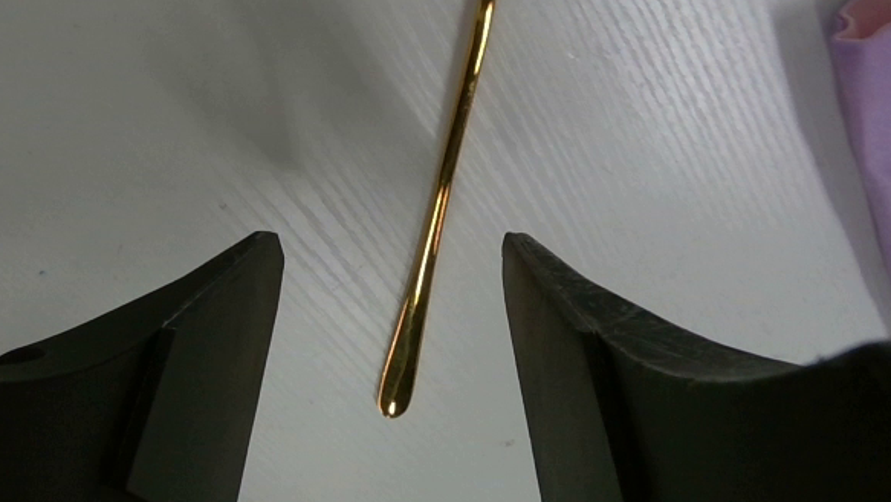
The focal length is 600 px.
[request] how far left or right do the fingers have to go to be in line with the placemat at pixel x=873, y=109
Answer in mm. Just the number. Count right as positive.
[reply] +126
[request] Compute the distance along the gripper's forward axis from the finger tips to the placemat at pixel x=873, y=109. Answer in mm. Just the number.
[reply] 28
